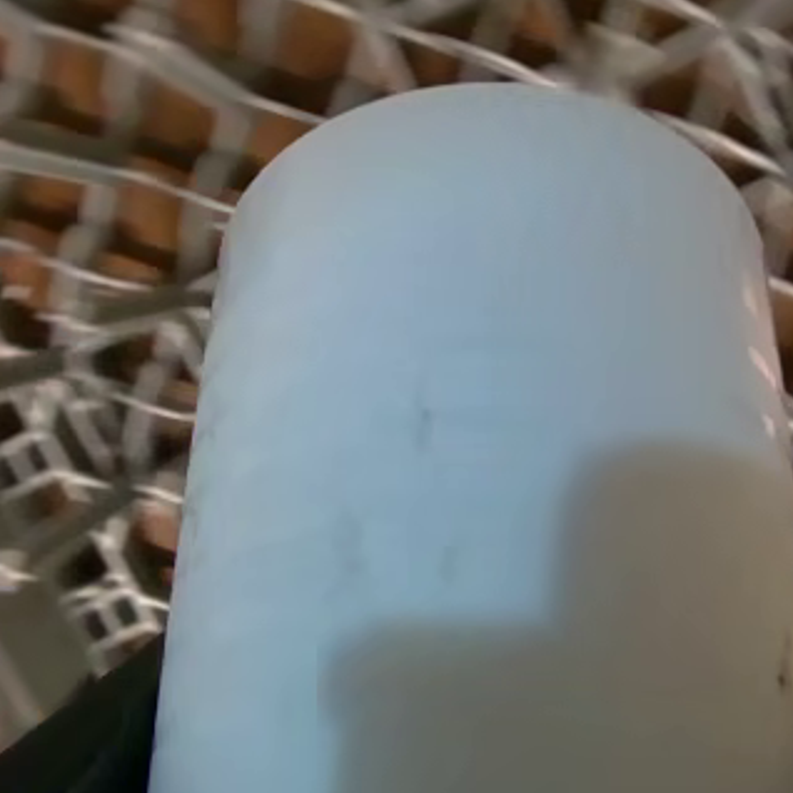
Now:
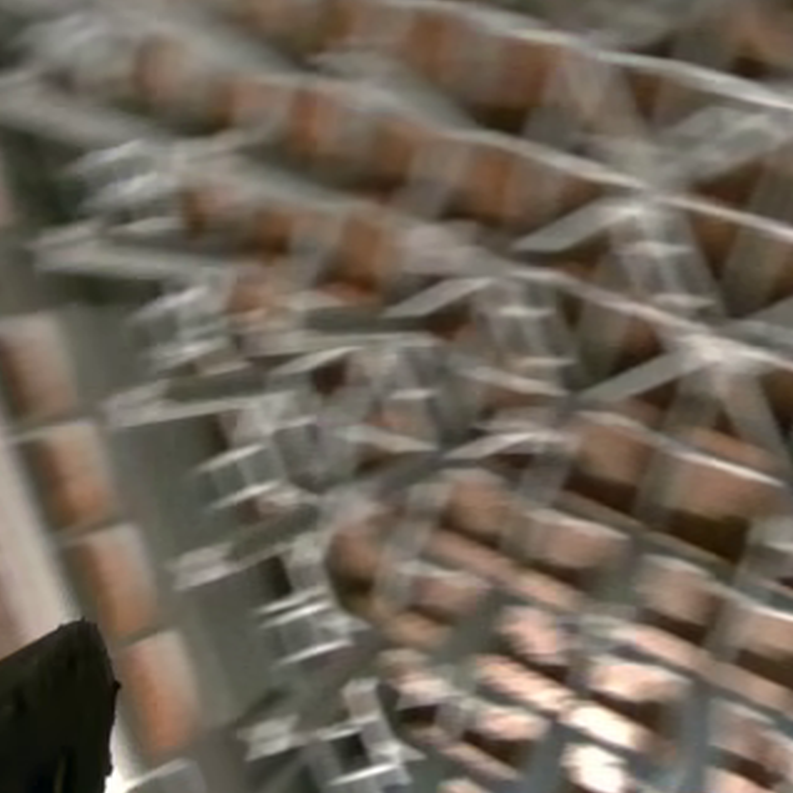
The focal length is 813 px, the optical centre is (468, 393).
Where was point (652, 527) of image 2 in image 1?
hidden
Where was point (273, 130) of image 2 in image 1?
[27, 89]
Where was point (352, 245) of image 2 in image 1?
[135, 214]
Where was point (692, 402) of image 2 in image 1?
hidden
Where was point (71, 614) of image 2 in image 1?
out of view
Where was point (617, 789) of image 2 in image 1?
hidden
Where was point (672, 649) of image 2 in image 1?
hidden
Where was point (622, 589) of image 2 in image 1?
hidden
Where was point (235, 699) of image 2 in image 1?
[37, 699]
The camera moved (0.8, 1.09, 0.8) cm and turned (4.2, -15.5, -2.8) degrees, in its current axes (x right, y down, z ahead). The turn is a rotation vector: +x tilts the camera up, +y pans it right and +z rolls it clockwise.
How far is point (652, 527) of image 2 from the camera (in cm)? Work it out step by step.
In image 1: hidden, so can't triangulate
Depth by eye ≈ 28.0 cm
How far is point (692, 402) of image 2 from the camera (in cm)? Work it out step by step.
In image 1: hidden, so can't triangulate
Depth by eye ≈ 26.7 cm
